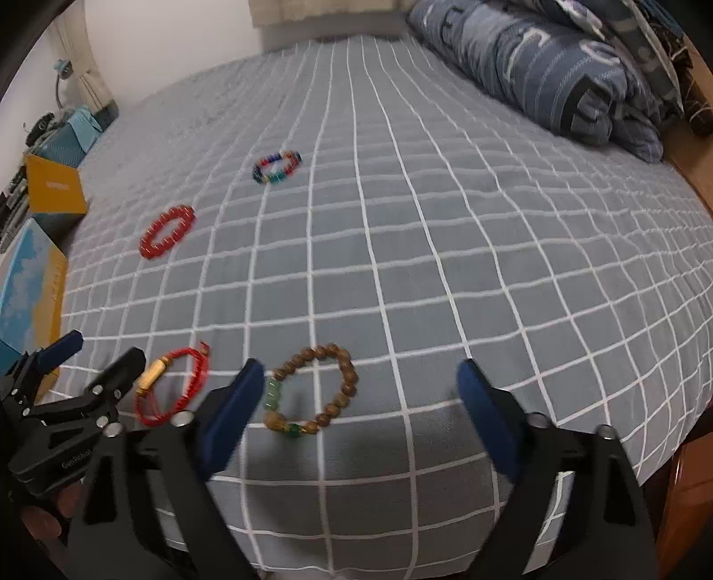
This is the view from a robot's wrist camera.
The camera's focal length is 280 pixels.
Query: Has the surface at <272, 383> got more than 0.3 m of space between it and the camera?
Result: no
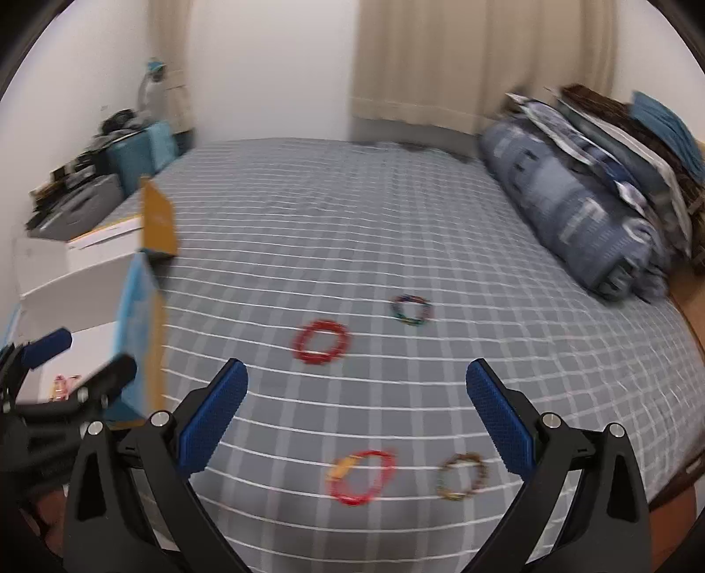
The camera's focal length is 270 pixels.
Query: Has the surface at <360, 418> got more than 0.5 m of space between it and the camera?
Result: no
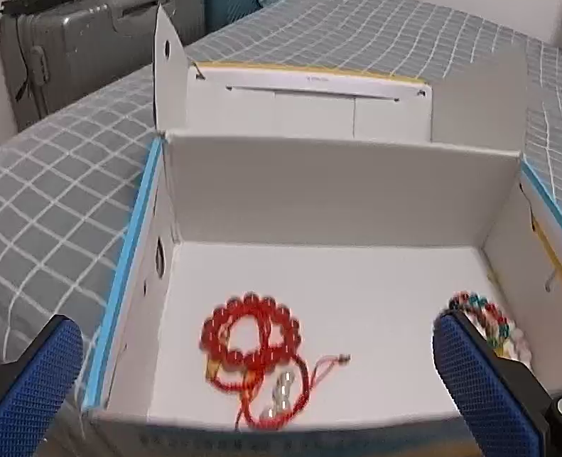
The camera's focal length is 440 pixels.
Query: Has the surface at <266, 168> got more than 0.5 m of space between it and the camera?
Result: no
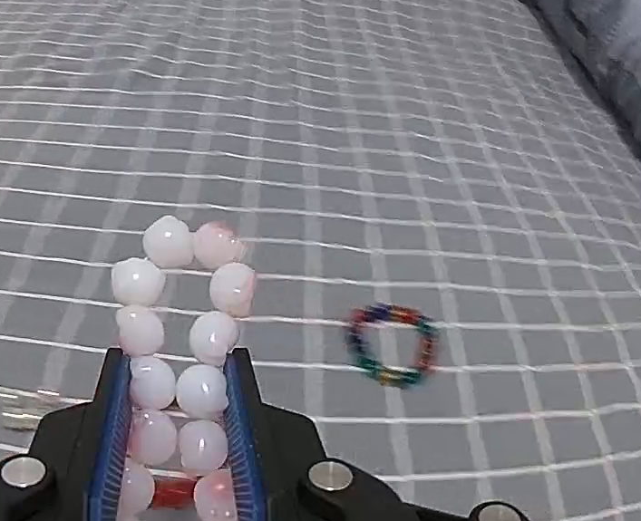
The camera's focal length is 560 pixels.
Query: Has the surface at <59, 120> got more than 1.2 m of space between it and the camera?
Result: no
